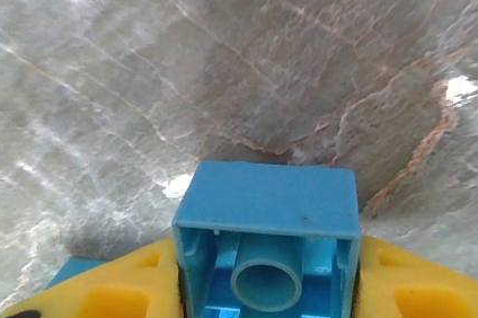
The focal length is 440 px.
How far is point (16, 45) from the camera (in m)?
0.100
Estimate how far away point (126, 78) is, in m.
0.099
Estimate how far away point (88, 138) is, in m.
0.107
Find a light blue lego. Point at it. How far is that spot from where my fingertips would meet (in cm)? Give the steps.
Where the fingertips would meet: at (274, 261), depth ~ 9.3 cm
Light blue lego: at (264, 301), depth ~ 8.8 cm
Forward = object depth - fingertip depth = 8.8 - 9.3 = -0.5 cm
Right of the fingertips ~ -0.2 cm
Down from the fingertips ~ 0.6 cm
Distance = sqrt(forward**2 + right**2 + down**2) = sqrt((-0.5)**2 + (-0.2)**2 + 0.6**2) = 0.8 cm
